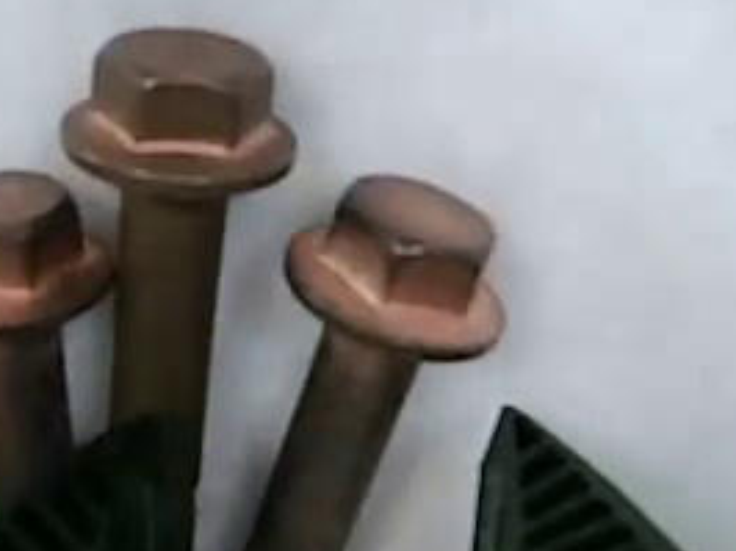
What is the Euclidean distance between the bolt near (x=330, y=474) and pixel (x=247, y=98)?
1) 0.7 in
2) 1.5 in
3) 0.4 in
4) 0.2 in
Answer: 2)
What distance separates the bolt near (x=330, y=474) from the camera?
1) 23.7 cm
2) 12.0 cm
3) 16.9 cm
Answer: 2)
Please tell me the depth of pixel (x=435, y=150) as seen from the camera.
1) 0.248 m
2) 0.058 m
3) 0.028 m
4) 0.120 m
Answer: 4)
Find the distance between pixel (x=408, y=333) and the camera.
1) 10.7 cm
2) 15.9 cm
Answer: 1)
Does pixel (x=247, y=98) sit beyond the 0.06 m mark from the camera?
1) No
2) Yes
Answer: 2)
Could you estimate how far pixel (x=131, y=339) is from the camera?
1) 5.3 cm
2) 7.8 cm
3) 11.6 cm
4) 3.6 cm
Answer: 3)
